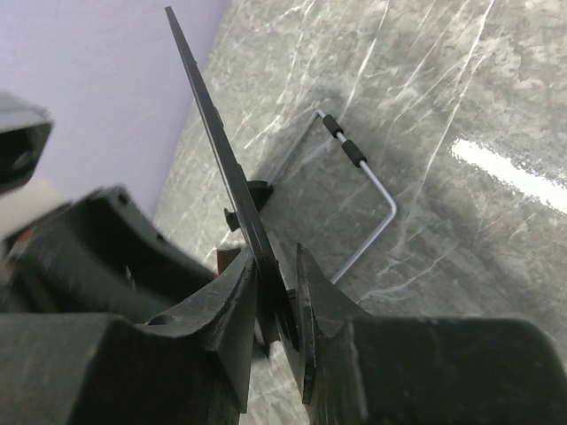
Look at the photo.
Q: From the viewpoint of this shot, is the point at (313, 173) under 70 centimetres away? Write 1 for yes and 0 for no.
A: 1
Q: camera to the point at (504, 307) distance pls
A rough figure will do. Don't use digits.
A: Eighteen centimetres.
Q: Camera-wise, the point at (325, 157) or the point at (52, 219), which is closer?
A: The point at (52, 219).
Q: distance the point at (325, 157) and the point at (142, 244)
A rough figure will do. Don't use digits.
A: Nineteen centimetres.
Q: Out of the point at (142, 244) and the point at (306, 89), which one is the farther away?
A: The point at (306, 89).
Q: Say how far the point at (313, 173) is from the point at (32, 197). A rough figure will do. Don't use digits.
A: Twenty-three centimetres.
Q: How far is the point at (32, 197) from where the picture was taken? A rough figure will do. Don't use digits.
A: Seventeen centimetres.
